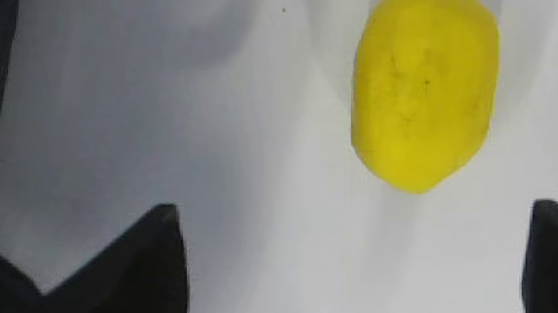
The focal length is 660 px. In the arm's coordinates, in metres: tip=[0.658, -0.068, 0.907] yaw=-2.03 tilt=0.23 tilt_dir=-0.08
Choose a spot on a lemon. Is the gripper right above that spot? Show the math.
Lemon: pixel (426, 81)
Going straight down, the gripper lands at: (369, 136)
Gap right in the picture ≈ 0.017 m
Gap up in the picture ≈ 0.018 m
Picture right, in the arm's axes = (cos(yaw), sin(yaw)) = (cos(-2.03), sin(-2.03)) = (-0.443, -0.896)
Picture up, in the arm's axes = (-sin(yaw), cos(yaw)) = (0.896, -0.443)
Move = gap right · picture right + gap up · picture up = 0.017 · (-0.443, -0.896) + 0.018 · (0.896, -0.443) = (0.009, -0.023) m
Goal = tip + move = (0.658, -0.068) + (0.009, -0.023) = (0.667, -0.091) m
Distance to move = √(0.009² + (-0.023)²) = 0.025 m
Lined up (within 0.02 m)? 0.025 ≥ 0.02, so no
